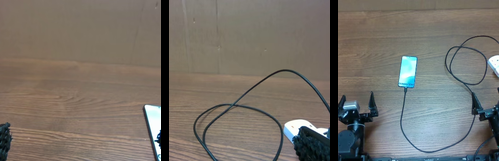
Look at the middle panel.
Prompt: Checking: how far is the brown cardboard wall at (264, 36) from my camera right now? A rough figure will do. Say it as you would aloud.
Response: fifty-seven centimetres

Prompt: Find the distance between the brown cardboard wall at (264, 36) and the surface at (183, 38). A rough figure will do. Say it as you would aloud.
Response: thirty-four centimetres

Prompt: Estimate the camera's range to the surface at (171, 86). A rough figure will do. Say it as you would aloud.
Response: fifty-two centimetres

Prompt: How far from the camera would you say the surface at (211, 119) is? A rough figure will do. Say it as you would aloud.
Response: thirty-seven centimetres

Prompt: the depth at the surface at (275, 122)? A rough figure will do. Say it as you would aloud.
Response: thirty-eight centimetres

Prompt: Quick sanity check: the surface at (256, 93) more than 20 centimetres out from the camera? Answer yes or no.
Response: yes

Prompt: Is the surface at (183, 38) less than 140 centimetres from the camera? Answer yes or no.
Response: yes

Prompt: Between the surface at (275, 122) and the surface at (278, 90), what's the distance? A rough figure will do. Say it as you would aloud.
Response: seventeen centimetres

